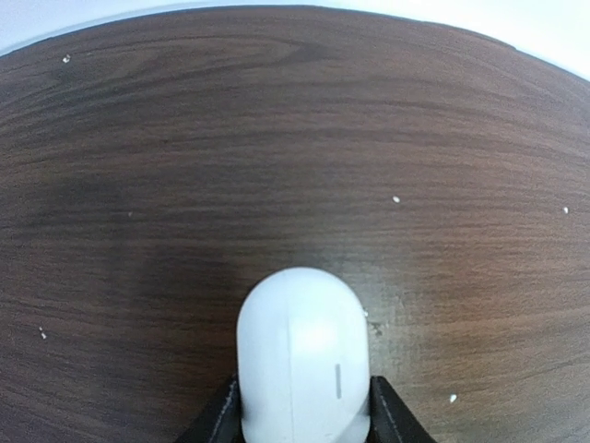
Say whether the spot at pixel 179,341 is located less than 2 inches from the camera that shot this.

No

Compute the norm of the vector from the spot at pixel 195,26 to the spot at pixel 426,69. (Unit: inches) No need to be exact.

Approx. 5 inches

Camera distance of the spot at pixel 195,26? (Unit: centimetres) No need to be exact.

Approx. 14 centimetres

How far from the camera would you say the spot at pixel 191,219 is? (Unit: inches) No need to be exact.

Approx. 4 inches

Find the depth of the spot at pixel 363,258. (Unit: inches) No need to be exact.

Approx. 4 inches

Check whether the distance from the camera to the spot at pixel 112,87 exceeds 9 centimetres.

Yes

